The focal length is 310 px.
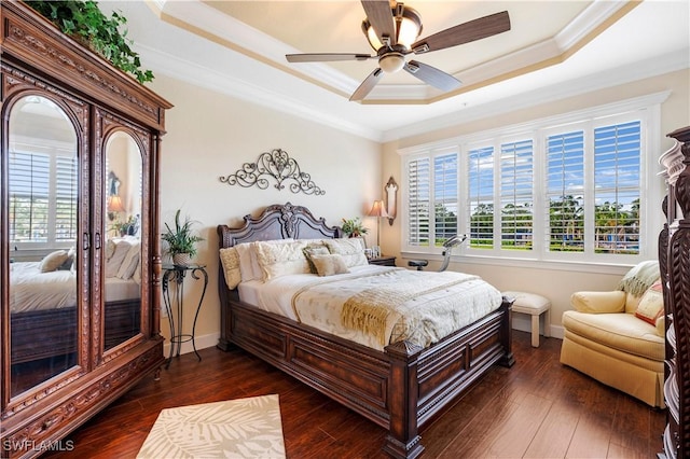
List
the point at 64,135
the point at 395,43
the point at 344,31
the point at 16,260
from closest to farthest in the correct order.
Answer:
the point at 16,260, the point at 64,135, the point at 395,43, the point at 344,31

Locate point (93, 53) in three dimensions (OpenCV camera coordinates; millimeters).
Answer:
(-1433, -1003, 1754)

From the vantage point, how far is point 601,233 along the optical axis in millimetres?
3469

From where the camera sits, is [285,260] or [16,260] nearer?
[16,260]

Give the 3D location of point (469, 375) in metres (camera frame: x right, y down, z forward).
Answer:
(0.98, 1.15, 2.42)

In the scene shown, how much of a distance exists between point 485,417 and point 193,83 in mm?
4020

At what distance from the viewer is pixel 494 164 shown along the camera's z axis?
14.1 feet

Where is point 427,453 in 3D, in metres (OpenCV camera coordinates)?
(0.48, 1.30, 1.79)

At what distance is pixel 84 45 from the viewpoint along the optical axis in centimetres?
171

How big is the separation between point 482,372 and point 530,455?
0.79m

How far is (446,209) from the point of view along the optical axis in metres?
4.83

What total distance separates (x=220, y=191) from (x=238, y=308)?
135 cm

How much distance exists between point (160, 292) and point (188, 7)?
2.34m

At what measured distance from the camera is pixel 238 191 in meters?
3.70

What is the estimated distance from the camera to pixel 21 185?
1.49 metres

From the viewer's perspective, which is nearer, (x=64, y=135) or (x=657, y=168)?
(x=64, y=135)

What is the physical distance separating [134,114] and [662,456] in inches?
150

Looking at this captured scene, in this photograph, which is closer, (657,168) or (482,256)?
(657,168)

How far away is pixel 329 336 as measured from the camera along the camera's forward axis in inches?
88.4

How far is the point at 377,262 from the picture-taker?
15.9 ft

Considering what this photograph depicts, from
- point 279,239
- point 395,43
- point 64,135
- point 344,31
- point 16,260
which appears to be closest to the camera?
point 16,260

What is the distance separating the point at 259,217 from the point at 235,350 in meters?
1.56

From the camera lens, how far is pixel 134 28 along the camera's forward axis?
2613mm
